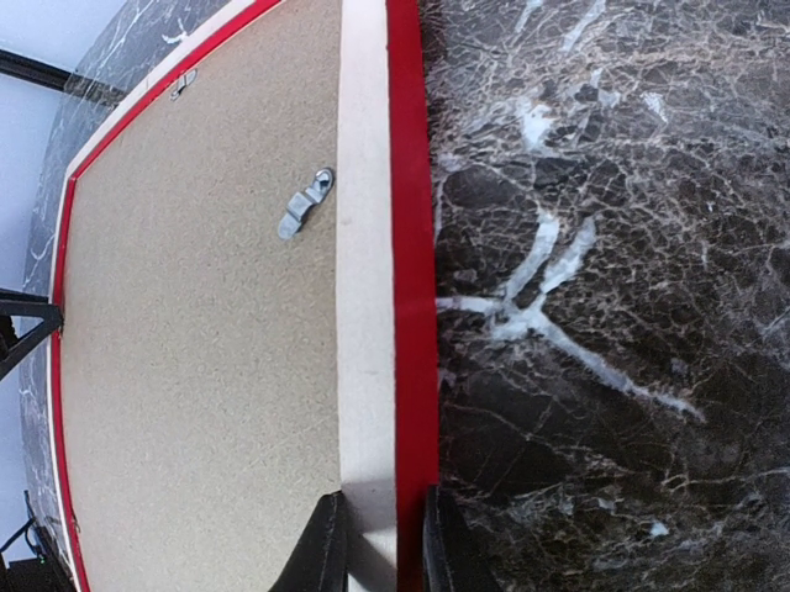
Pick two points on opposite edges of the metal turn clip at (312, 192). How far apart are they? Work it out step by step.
Physical span ~ 2.5 cm
Endpoints: (279, 234), (331, 169)
Apparent span = sqrt((331 - 279)**2 + (234 - 169)**2) = 83 px
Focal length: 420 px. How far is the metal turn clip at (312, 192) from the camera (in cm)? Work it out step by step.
Depth = focal length * physical span / apparent span = 420 * 2.5 / 83 = 12.7 cm
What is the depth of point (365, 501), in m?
0.09
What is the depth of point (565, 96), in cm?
9.0
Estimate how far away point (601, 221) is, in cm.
8.4
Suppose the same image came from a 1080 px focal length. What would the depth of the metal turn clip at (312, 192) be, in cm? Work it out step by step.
Depth = focal length * physical span / apparent span = 1080 * 2.5 / 83 = 32.5 cm
